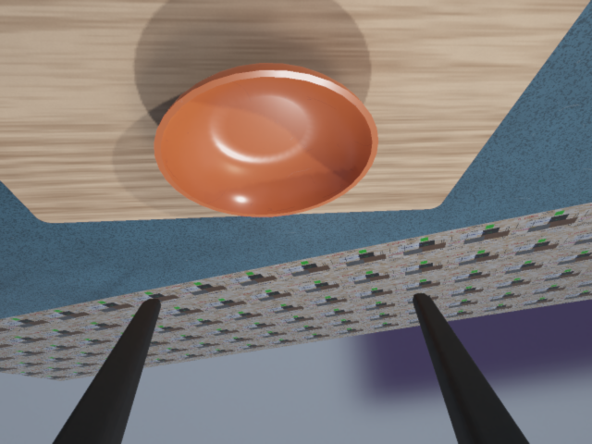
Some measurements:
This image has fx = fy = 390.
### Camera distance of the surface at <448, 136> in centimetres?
23.2 cm

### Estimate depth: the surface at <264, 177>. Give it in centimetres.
23.6 cm

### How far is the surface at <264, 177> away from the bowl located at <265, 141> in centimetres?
2.7 cm

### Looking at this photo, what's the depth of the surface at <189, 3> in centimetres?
15.0 cm

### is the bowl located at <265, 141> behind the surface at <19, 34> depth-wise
Yes

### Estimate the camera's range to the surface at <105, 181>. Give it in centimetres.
24.0 cm

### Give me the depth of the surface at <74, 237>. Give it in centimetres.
29.7 cm

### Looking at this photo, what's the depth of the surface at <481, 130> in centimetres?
23.0 cm

